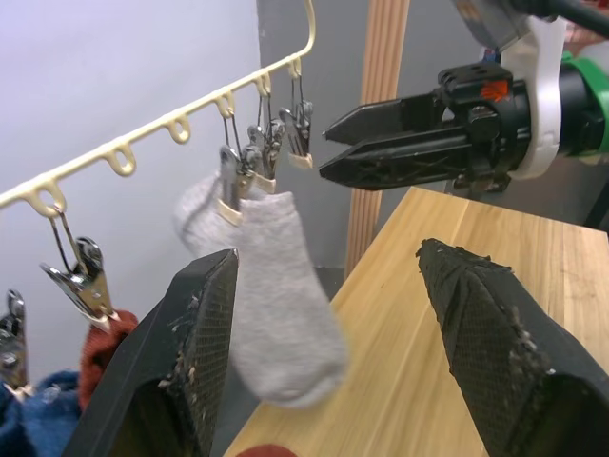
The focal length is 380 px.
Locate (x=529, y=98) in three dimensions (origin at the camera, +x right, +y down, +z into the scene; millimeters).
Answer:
(107, -59, 171)

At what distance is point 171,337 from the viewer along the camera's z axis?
2.47 inches

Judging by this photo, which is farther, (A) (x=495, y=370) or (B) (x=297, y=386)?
(B) (x=297, y=386)

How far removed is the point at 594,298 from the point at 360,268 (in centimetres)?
26.8

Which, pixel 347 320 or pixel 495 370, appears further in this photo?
pixel 347 320

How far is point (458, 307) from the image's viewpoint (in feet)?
0.268

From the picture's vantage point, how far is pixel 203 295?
72 millimetres

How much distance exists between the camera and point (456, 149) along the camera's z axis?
17.0cm

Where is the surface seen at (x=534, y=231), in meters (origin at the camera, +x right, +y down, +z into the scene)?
(0.333, 0.008, 0.520)

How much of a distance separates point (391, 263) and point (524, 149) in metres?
0.311

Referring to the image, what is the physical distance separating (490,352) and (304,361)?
0.729 feet

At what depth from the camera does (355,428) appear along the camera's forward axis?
1.008 ft

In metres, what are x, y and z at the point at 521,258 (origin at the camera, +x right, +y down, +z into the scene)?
(0.288, 0.042, 0.477)

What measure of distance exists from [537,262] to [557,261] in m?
0.027

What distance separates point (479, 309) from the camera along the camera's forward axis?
72 millimetres

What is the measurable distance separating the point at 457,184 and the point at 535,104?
49mm

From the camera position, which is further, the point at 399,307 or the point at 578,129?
the point at 399,307

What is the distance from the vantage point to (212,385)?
0.073 m

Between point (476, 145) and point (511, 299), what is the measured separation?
12.3 centimetres

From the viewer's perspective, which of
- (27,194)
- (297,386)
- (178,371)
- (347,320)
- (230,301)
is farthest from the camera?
(347,320)

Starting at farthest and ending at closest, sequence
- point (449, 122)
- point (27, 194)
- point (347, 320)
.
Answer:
point (347, 320)
point (449, 122)
point (27, 194)

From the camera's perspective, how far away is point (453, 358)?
8.5 centimetres

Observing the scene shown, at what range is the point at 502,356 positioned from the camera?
0.065 meters
